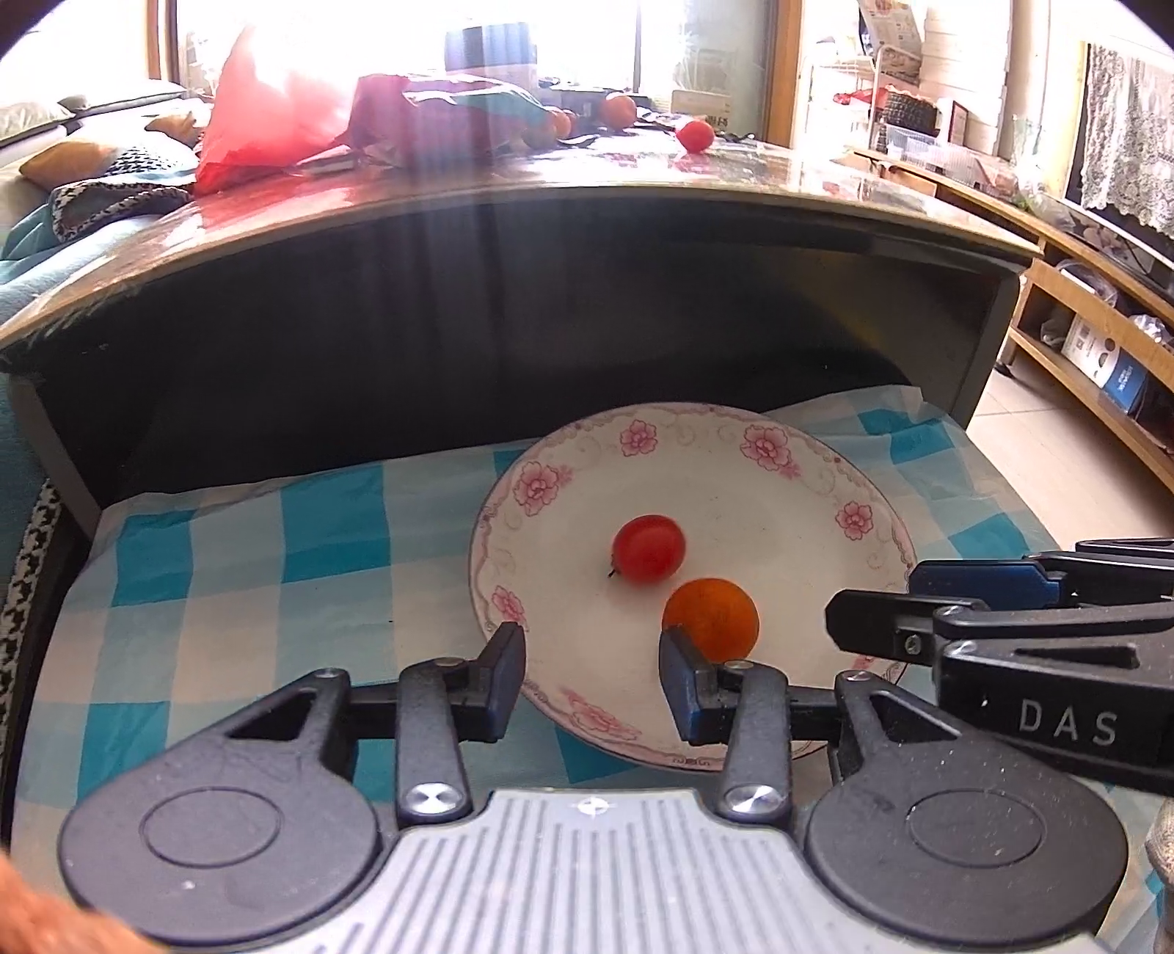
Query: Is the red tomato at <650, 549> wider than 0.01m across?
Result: yes
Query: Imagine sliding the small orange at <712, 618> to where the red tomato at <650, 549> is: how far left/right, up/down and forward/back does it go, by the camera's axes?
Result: left: 0.018m; up: 0.021m; forward: 0.036m
